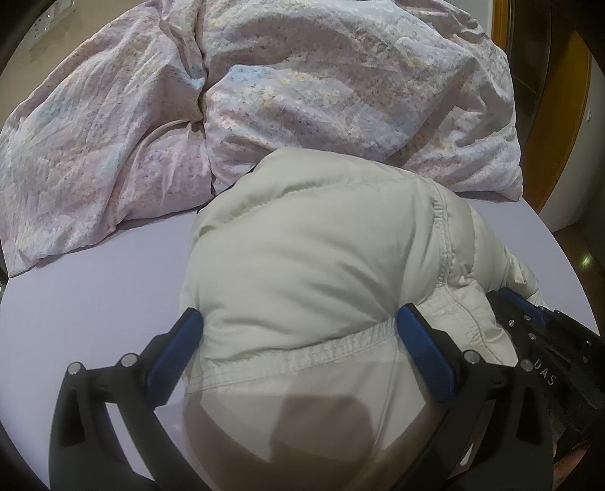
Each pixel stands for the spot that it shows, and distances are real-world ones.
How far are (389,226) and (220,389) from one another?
0.116m

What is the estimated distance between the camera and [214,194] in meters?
0.278

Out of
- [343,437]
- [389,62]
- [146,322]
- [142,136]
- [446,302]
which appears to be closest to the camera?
[343,437]

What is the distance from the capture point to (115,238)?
234mm

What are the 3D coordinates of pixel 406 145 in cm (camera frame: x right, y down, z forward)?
(13.9, -13.5, 26.2)

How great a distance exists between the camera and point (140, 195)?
0.230 m

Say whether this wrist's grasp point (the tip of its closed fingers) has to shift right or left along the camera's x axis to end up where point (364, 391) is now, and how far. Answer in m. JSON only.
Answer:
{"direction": "right", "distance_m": 0.030}

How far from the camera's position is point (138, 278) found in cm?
18.8

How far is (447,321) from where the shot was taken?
0.349ft

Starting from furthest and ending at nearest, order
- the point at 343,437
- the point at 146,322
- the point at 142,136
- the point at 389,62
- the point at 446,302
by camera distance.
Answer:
the point at 142,136, the point at 389,62, the point at 146,322, the point at 446,302, the point at 343,437

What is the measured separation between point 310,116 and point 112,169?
0.803 ft

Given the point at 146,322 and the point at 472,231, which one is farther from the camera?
the point at 146,322

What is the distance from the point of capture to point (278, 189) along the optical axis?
0.118 meters

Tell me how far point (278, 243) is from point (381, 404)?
0.090m

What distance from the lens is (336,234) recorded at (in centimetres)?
10.5

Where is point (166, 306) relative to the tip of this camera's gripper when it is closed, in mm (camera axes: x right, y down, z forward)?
(-116, 16, 44)

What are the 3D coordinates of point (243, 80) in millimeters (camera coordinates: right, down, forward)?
(-64, -188, 206)

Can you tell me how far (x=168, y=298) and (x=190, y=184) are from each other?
0.142 meters

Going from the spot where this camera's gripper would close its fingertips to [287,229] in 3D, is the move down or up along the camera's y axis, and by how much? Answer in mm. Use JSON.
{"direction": "up", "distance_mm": 44}

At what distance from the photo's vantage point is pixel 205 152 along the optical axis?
0.831ft

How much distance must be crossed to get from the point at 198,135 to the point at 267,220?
0.222 m

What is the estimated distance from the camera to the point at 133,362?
0.062 m

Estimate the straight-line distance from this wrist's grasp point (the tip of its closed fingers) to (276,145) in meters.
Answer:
0.181

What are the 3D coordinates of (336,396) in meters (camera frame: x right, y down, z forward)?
(0.016, 0.066, 0.088)

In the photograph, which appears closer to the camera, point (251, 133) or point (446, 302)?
point (446, 302)

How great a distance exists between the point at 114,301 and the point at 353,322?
0.219m
